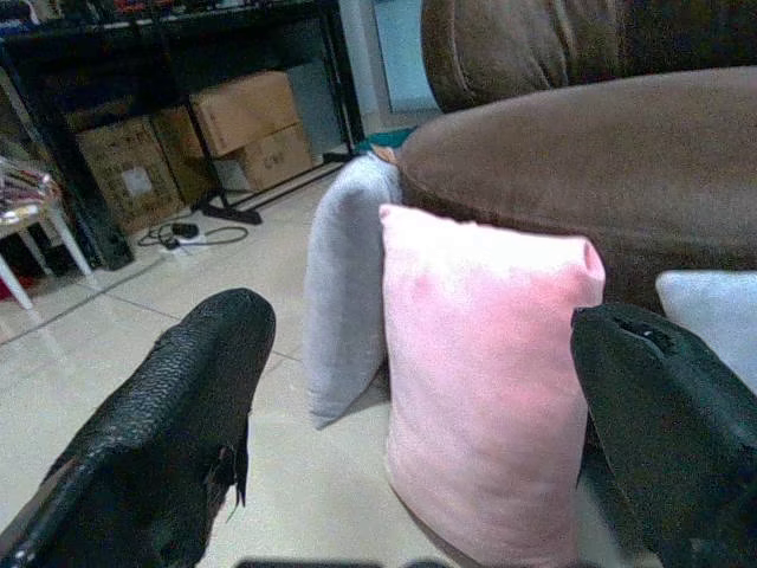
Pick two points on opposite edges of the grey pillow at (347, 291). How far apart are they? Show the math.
Physical size ≈ 41.5 cm
Opposite edges: (336, 418), (360, 158)
Size in the image = √((360 − 336)² + (418 − 158)²) = 261 px
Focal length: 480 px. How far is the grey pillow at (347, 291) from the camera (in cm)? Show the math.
Distance from the camera = focal length × physical size ÷ size in the image = 480 × 41.5 ÷ 261 = 76.3 cm
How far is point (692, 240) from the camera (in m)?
0.378
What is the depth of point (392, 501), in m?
0.646
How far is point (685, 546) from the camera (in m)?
0.067
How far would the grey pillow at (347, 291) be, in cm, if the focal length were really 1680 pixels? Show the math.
Distance from the camera = focal length × physical size ÷ size in the image = 1680 × 41.5 ÷ 261 = 267.1 cm
